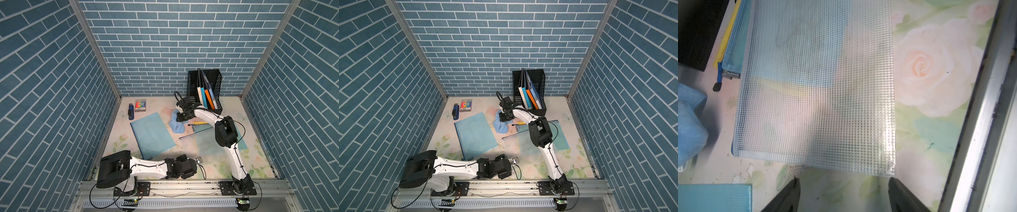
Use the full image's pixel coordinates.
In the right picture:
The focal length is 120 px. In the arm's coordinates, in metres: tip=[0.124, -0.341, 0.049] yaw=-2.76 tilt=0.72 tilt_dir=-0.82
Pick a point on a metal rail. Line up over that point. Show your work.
Metal rail: at (980, 128)
Where the gripper would land: (853, 169)
Offset right in the picture ~ 0.114 m
Offset up in the picture ~ 0.038 m
Picture right, in the arm's axes = (cos(yaw), sin(yaw)) = (cos(-2.76), sin(-2.76)) = (-0.928, -0.372)
Picture up, in the arm's axes = (-sin(yaw), cos(yaw)) = (0.372, -0.928)
Move = offset right * picture right + offset up * picture up = 0.114 * (-0.928, -0.372) + 0.038 * (0.372, -0.928) = (-0.092, -0.078) m
New position = tip + move = (0.124, -0.341) + (-0.092, -0.078) = (0.032, -0.419) m
Distance to move = sqrt((-0.092)**2 + (-0.078)**2) = 0.121 m
Already lined up (within 0.02 m)? 0.121 >= 0.02, so no
